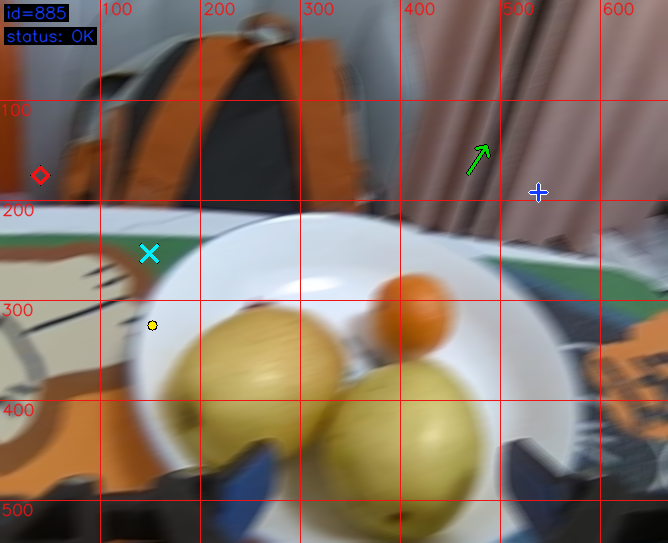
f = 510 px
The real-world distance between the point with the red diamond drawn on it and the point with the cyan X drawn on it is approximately 74.5 centimeters.
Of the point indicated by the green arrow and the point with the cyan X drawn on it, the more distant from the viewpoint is the point indicated by the green arrow.
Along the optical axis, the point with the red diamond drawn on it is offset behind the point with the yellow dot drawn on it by 65.5 centimeters.
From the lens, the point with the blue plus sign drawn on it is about 162.2 centimeters away.
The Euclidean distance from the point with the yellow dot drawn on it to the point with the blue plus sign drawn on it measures 163.0 centimeters.
